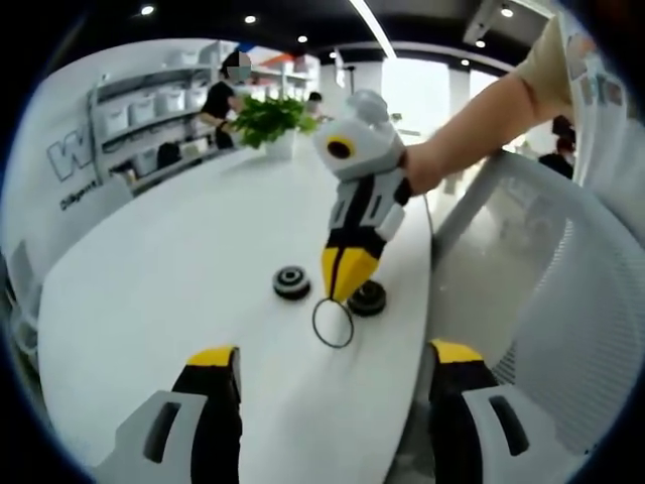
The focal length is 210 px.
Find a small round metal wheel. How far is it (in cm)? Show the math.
Location: (292, 284)
Opposite edges: (273, 283), (309, 283)
Span in the image = 309 - 273 = 36 px
Real span ≈ 4.1 cm
Depth = focal length × real span / span in the image = 210 × 4.1 / 36 = 23.9 cm
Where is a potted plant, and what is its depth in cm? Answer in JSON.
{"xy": [269, 123], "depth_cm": 71.7}
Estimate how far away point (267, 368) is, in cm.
16.8
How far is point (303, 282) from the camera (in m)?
0.234
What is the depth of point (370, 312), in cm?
20.9
